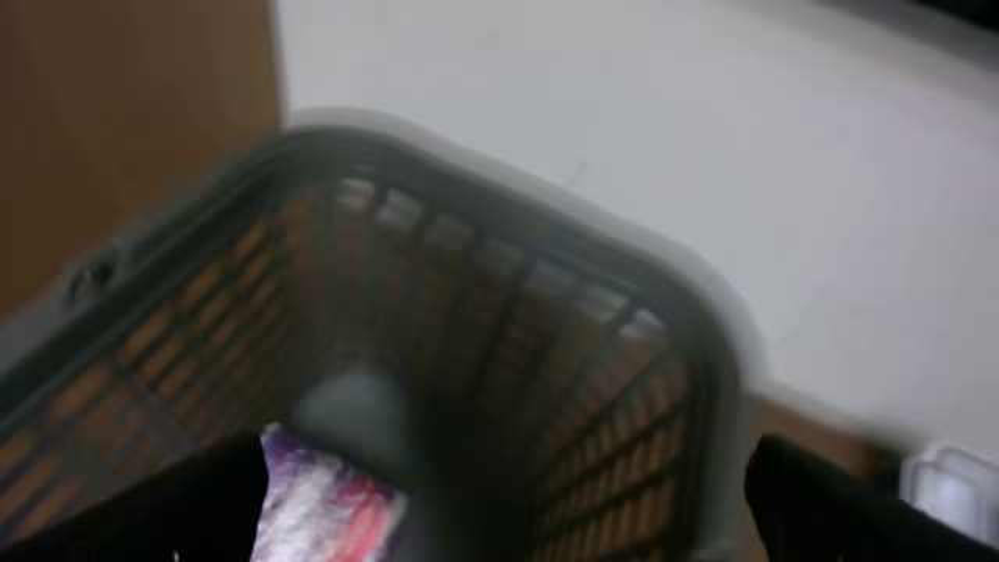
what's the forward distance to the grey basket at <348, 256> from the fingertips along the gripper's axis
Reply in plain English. To be level with the grey basket at <348, 256>, the gripper must still advance 26.4 centimetres.
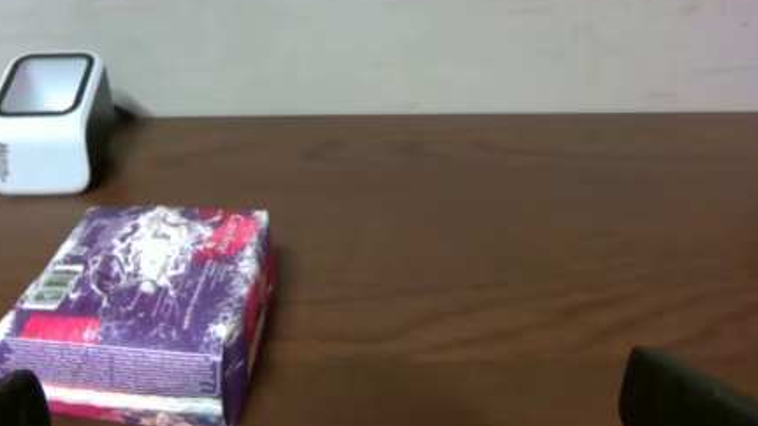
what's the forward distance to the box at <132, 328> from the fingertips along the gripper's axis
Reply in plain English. To be level with the box at <132, 328>, the gripper must still advance 14.1 centimetres.
